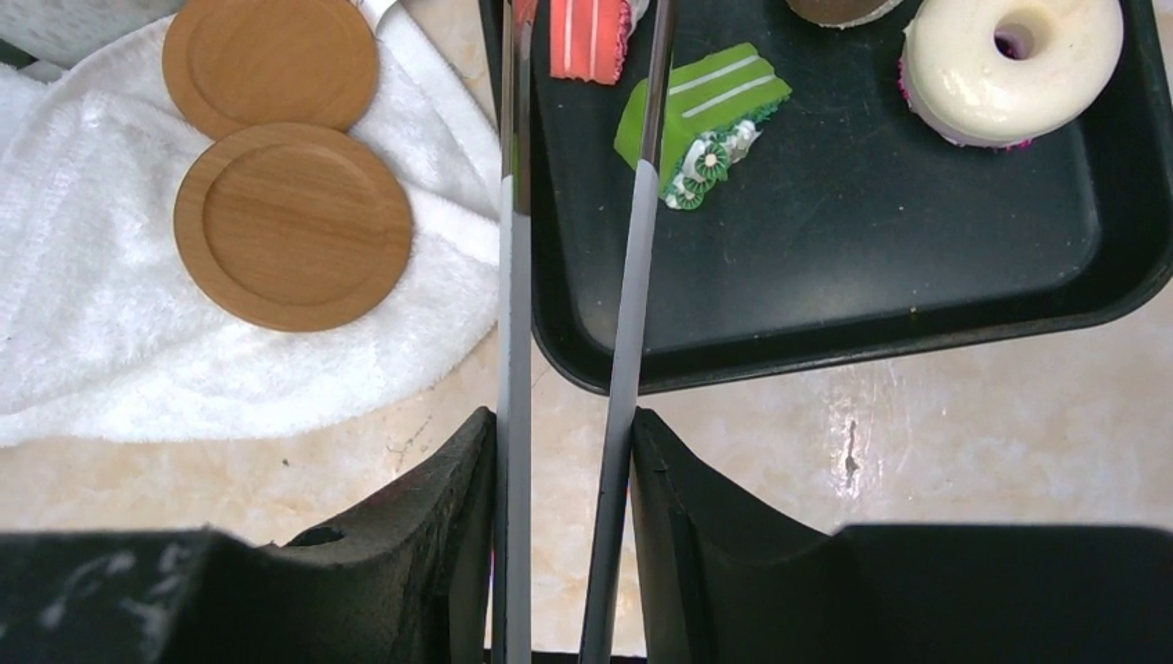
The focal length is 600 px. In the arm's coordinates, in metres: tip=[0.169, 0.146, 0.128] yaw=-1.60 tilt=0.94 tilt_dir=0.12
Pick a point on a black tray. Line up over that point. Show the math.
Black tray: pixel (881, 242)
Going straight down, the gripper lands at: (631, 397)
Gap right in the image ≈ 0.104 m
Gap up in the image ≈ 0.065 m
Image right, in the arm's axes = (cos(yaw), sin(yaw)) = (cos(-1.60), sin(-1.60)) = (-0.029, -1.000)
Image up, in the arm's axes = (-sin(yaw), cos(yaw)) = (1.000, -0.029)
Move = gap right * image right + gap up * image up = 0.104 * (-0.029, -1.000) + 0.065 * (1.000, -0.029) = (0.062, -0.106) m
New position = tip + move = (0.169, 0.146) + (0.062, -0.106) = (0.231, 0.040) m
Length of the move = sqrt(0.062^2 + (-0.106)^2) = 0.123 m
Lined up before the move (within 0.02 m)? 0.123 >= 0.02, so no
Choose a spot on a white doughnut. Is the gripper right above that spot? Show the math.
White doughnut: pixel (988, 97)
Going straight down, the gripper lands at: (631, 397)
Gap right in the image ≈ 0.133 m
Gap up in the image ≈ 0.109 m
Image right, in the arm's axes = (cos(yaw), sin(yaw)) = (cos(-1.60), sin(-1.60)) = (-0.029, -1.000)
Image up, in the arm's axes = (-sin(yaw), cos(yaw)) = (1.000, -0.029)
Move = gap right * image right + gap up * image up = 0.133 * (-0.029, -1.000) + 0.109 * (1.000, -0.029) = (0.105, -0.136) m
New position = tip + move = (0.169, 0.146) + (0.105, -0.136) = (0.274, 0.010) m
Length of the move = sqrt(0.105^2 + (-0.136)^2) = 0.172 m
Lined up (within 0.02 m)? 0.172 >= 0.02, so no
